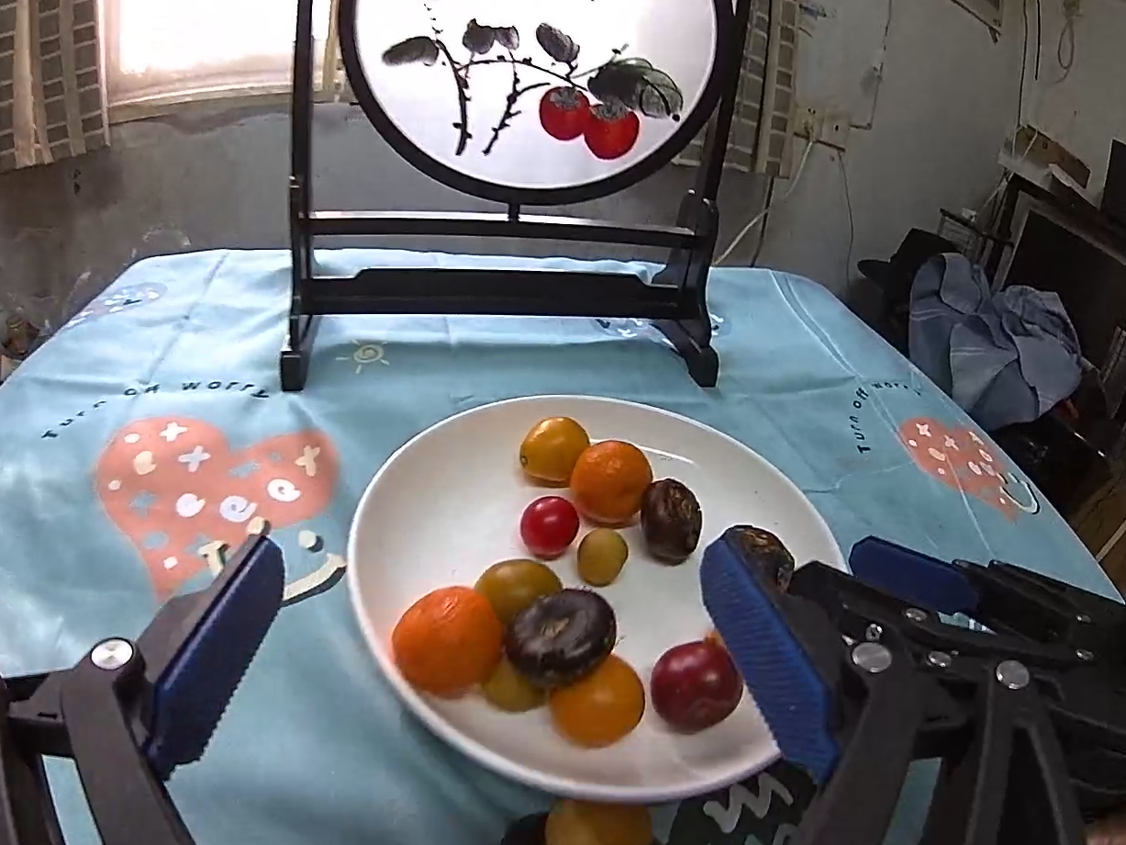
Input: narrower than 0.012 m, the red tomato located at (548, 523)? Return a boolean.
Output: false
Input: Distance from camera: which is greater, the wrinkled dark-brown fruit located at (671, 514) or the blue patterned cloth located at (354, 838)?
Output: the wrinkled dark-brown fruit
